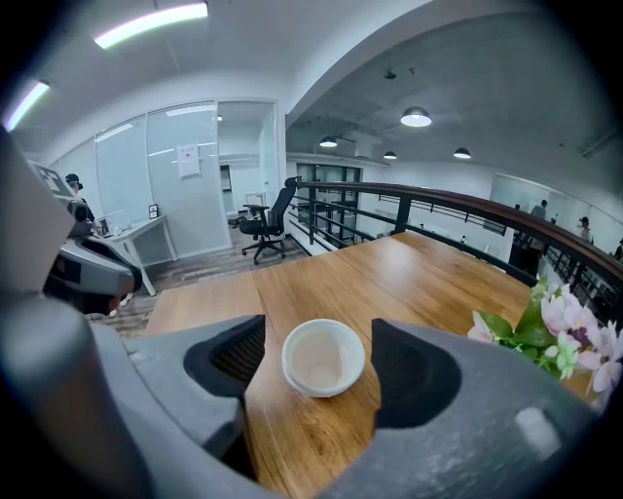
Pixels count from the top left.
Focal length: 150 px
(1) How far is the spot at (445, 284) from me, looking through this camera? A rough figure will do.
Solution: About 12 inches from the camera.
(2) How far is the spot at (400, 126) from me, looking through this camera? A rough figure will do.
Solution: About 140 inches from the camera.
(3) How far is the spot at (288, 288) from me, looking through this camera? A rough figure will do.
Solution: About 13 inches from the camera.
(4) How far is the spot at (241, 116) from me, looking through this camera? A rough figure will do.
Solution: About 93 inches from the camera.
(5) How far is the spot at (299, 368) from me, looking through this camera? A rough figure will do.
Solution: About 5 inches from the camera.
(6) How far is the spot at (268, 216) from me, looking through this camera? A rough figure will do.
Solution: About 76 inches from the camera.
(7) depth from camera for the spot at (237, 296)
A rough figure will do.
Solution: Approximately 12 inches.
